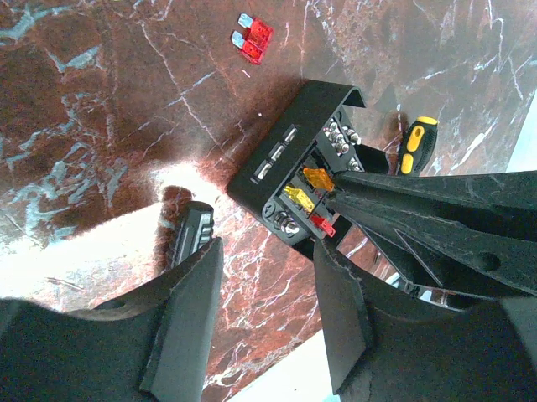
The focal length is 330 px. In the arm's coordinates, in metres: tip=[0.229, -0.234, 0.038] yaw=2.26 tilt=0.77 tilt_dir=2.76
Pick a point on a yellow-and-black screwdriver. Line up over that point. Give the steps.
Yellow-and-black screwdriver: at (416, 150)
Spot straight below the gripper: (205, 203)
Error right in the picture ≈ 0.195 m
Error up in the picture ≈ -0.015 m, after correcting for the viewing angle (in raw pixels, the point is above the landing spot)
Picture right, in the arm's axes = (cos(yaw), sin(yaw)) = (cos(2.26), sin(2.26)) = (-0.636, 0.772)
Picture up, in the arm's axes = (-sin(yaw), cos(yaw)) = (-0.772, -0.636)
Move = error right · picture right + error up · picture up = 0.195 · (-0.636, 0.772) + (-0.015) · (-0.772, -0.636) = (-0.112, 0.160) m
New position = tip + move = (0.229, -0.234) + (-0.112, 0.160) = (0.117, -0.074) m
Length of the move = √((-0.112)² + 0.160²) = 0.195 m
Lined up to begin with (within 0.02 m)? 0.195 ≥ 0.02, so no
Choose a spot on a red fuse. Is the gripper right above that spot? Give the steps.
Red fuse: at (320, 222)
Spot straight below the gripper: (205, 203)
Error right in the picture ≈ 0.060 m
Error up in the picture ≈ -0.023 m
Picture right, in the arm's axes = (cos(yaw), sin(yaw)) = (cos(2.26), sin(2.26)) = (-0.636, 0.772)
Picture up, in the arm's axes = (-sin(yaw), cos(yaw)) = (-0.772, -0.636)
Move = error right · picture right + error up · picture up = 0.060 · (-0.636, 0.772) + (-0.023) · (-0.772, -0.636) = (-0.020, 0.061) m
New position = tip + move = (0.229, -0.234) + (-0.020, 0.061) = (0.209, -0.173) m
Length of the move = √((-0.020)² + 0.061²) = 0.064 m
Lined up (within 0.02 m)? 0.064 ≥ 0.02, so no
